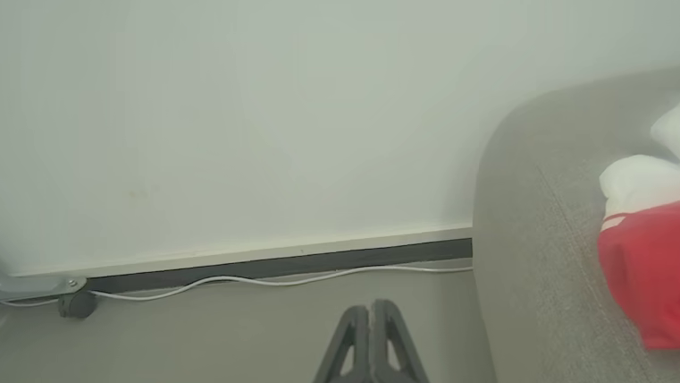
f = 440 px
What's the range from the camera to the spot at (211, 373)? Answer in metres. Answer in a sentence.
The spot at (211, 373) sits 0.684 metres from the camera.
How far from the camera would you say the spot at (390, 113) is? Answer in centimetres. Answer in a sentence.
Measured from the camera, the spot at (390, 113) is 69.1 centimetres away.
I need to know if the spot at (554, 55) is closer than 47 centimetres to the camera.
nope
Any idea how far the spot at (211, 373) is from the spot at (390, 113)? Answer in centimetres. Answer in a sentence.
The distance separating the spot at (211, 373) and the spot at (390, 113) is roughly 49.9 centimetres.
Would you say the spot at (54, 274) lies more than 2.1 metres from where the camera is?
nope
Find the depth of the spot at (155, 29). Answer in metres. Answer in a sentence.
Looking through the camera, the spot at (155, 29) is about 0.658 metres away.
